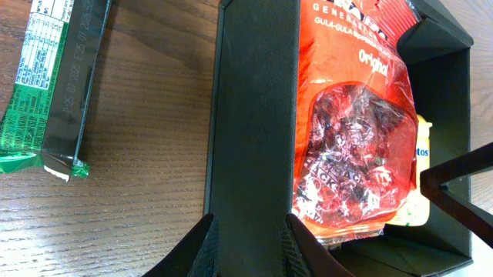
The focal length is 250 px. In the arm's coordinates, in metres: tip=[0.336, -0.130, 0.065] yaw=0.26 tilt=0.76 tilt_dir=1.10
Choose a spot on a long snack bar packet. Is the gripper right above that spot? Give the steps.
Long snack bar packet: pixel (41, 125)
Spot straight below the gripper: (182, 199)
Error right in the picture ≈ -0.071 m
Error up in the picture ≈ 0.041 m
Picture right, in the arm's axes = (cos(yaw), sin(yaw)) = (cos(0.26), sin(0.26)) = (0.966, 0.257)
Picture up, in the arm's axes = (-sin(yaw), cos(yaw)) = (-0.257, 0.966)
Move = error right × picture right + error up × picture up = -0.071 × (0.966, 0.257) + 0.041 × (-0.257, 0.966) = (-0.079, 0.021) m
Target = tip + move = (0.336, -0.130) + (-0.079, 0.021) = (0.257, -0.109) m
Length of the move = √((-0.079)² + 0.021²) = 0.082 m
Lined up (within 0.02 m)? 0.082 ≥ 0.02, so no
